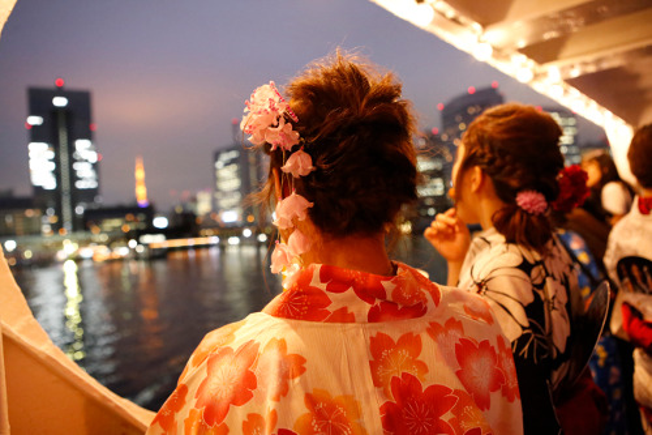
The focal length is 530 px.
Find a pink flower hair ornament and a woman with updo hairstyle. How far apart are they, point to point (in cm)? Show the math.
Pink flower hair ornament: at (297, 165), depth: about 59.7 cm
Woman with updo hairstyle: at (344, 288), depth: about 59.3 cm
Offset across the image: about 14.6 cm
Depth offset = 59.7 - 59.3 = 0.4 cm
Total distance = sqrt(offset across the image^2 + depth offset^2) = sqrt(14.6^2 + 0.4^2) = 14.6 cm
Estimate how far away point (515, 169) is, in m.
0.680
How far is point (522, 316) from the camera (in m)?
0.654
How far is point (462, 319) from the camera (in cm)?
60.7
